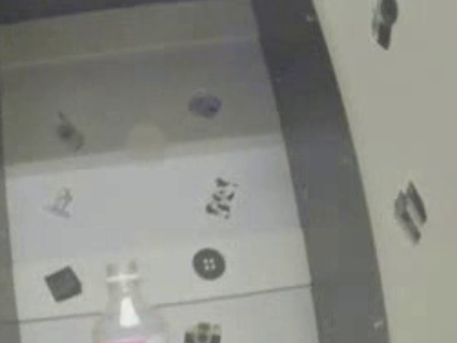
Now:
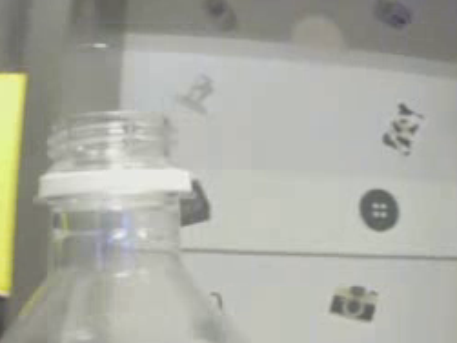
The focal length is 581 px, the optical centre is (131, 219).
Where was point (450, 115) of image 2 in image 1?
[261, 178]
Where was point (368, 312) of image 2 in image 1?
[215, 341]
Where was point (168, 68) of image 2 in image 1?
[37, 187]
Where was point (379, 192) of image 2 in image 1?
[207, 250]
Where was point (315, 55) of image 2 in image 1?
[145, 154]
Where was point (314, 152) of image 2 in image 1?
[153, 229]
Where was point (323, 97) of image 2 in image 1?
[154, 186]
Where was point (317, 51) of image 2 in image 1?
[146, 151]
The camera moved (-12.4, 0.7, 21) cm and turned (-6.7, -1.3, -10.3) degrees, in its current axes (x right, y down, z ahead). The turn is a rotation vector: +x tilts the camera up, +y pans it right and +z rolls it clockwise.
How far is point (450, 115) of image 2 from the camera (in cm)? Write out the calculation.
Match in image 1: (261, 178)
Lens distortion: too large to triangulate
Depth by eye ≈ 52.8 cm
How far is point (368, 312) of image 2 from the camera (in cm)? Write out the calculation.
Match in image 1: (215, 341)
Lens distortion: too large to triangulate
Depth by eye ≈ 50.8 cm
